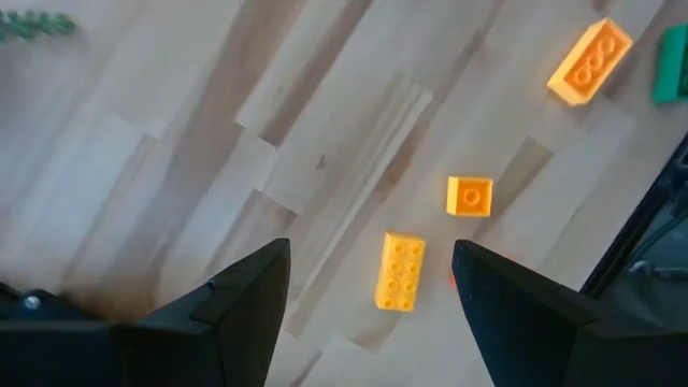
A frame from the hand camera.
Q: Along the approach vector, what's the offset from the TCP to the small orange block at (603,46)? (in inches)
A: Roughly 8.8 inches.
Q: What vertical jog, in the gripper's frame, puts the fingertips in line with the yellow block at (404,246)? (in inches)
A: In the gripper frame, the vertical correction needed to align with the yellow block at (404,246) is 3.4 inches down.
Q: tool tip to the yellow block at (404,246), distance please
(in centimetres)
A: Something like 19.2 centimetres.
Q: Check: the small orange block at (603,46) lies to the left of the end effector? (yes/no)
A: no
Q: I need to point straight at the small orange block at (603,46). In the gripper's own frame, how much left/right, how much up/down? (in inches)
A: Go 8.2 inches to the right and 3.0 inches up.
